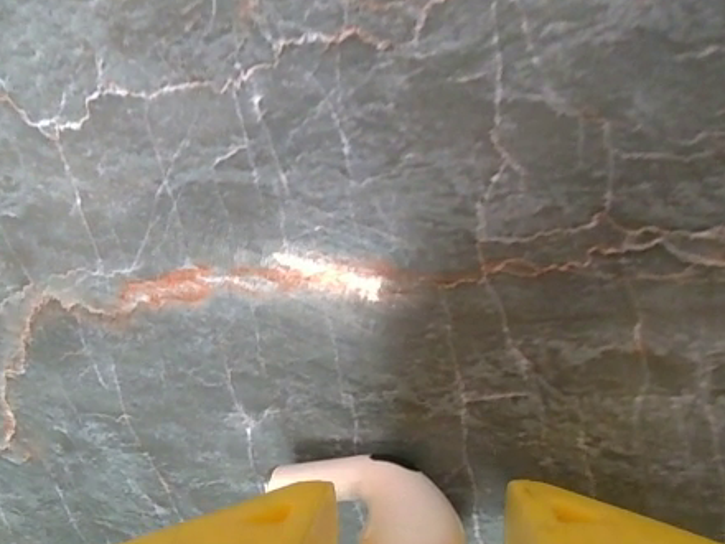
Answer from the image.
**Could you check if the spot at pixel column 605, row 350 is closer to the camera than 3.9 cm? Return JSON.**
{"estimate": false}

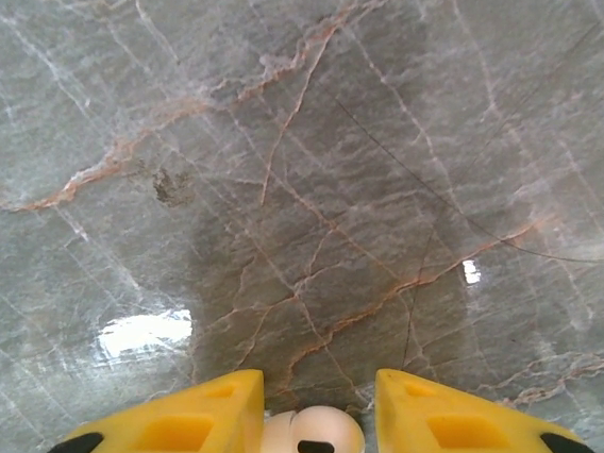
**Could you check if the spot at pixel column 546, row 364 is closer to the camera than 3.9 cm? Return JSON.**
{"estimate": false}

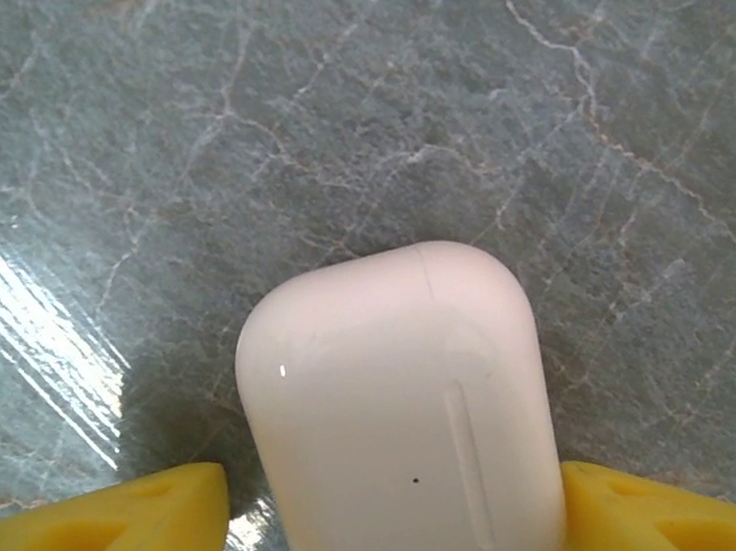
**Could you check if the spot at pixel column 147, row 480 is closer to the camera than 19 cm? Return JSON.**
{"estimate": true}

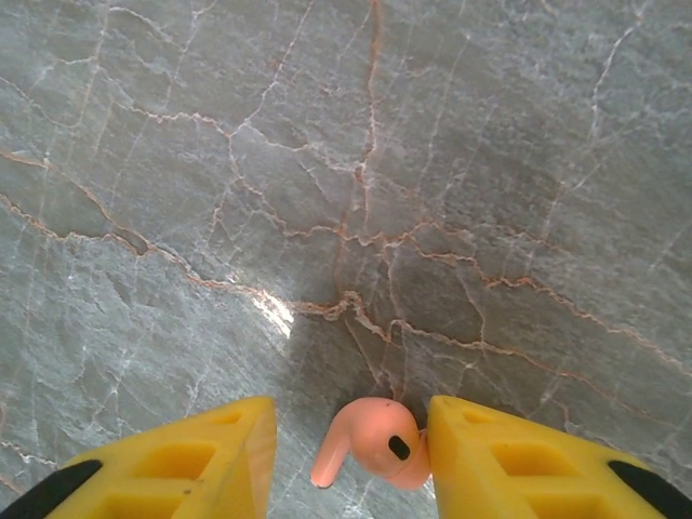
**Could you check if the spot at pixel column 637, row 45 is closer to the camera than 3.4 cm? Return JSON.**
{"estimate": false}

